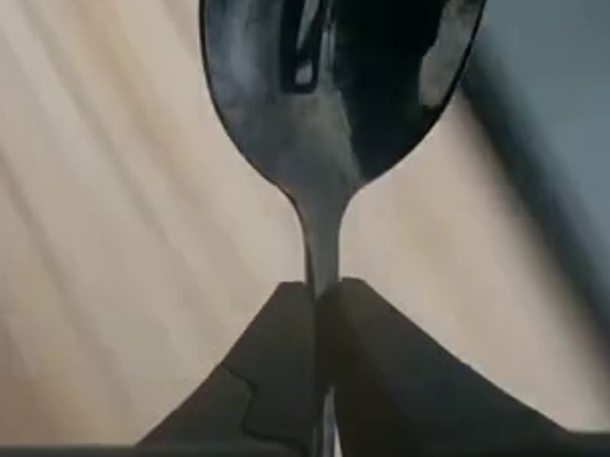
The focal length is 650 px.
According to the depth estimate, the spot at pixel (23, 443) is 8.0 inches from the camera.
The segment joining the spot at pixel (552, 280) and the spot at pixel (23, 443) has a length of 10.0 inches.
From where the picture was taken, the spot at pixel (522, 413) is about 2.6 inches away.
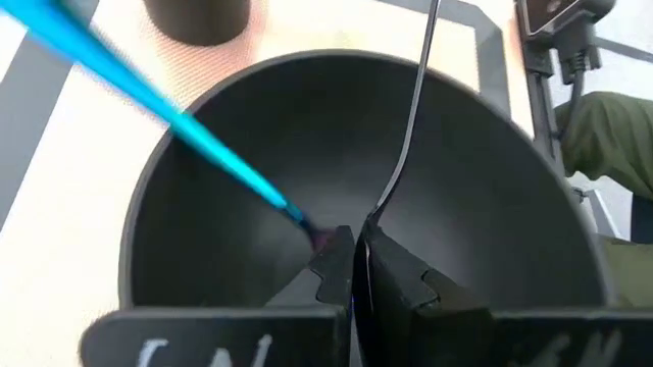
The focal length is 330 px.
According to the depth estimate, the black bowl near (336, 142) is 6.5 inches from the camera.
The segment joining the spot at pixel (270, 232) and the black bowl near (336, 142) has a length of 2.2 inches.
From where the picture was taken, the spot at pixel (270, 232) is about 6.6 inches away.
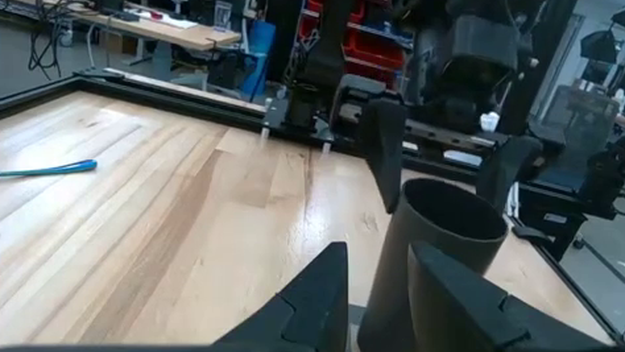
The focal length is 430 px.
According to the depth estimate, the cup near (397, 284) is 11.3 inches from the camera.
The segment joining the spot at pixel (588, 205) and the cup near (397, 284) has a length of 29.8 inches.
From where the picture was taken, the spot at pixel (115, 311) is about 12.6 inches away.
